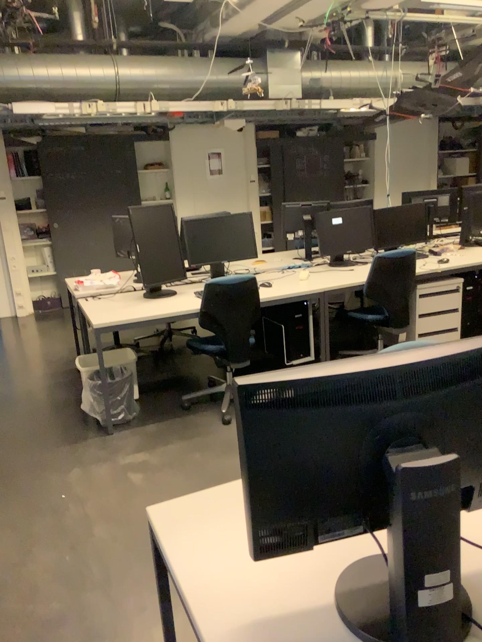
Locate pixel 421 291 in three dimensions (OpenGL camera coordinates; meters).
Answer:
(1.43, 0.18, -4.20)

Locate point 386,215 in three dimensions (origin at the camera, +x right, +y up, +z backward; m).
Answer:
(1.35, 0.90, -4.90)

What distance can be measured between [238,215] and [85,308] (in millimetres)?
1385

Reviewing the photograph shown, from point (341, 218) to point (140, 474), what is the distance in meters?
2.71

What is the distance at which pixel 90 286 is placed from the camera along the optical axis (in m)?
4.17

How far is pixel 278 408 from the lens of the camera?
0.89 metres

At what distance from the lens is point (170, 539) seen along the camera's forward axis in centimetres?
122

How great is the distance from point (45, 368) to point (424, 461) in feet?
13.9

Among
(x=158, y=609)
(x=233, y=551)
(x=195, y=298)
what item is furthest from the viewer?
(x=195, y=298)

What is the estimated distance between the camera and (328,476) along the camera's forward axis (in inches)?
36.5

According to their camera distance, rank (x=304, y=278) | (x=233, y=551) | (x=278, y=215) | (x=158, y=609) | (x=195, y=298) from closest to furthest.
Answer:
(x=233, y=551) → (x=158, y=609) → (x=195, y=298) → (x=304, y=278) → (x=278, y=215)

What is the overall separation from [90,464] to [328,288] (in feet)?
6.45

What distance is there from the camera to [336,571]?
1092mm

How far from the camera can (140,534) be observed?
240cm

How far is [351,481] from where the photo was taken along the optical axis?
935mm

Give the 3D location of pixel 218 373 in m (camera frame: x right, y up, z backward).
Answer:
(-0.15, -0.43, -3.83)

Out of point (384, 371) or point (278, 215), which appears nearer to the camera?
point (384, 371)

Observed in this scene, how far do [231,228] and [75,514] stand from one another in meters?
2.33

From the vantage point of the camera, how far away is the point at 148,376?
13.4 feet

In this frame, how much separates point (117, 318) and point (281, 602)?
2447mm

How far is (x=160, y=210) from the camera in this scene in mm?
3717

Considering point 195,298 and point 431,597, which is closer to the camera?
point 431,597

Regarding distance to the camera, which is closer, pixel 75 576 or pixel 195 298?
pixel 75 576
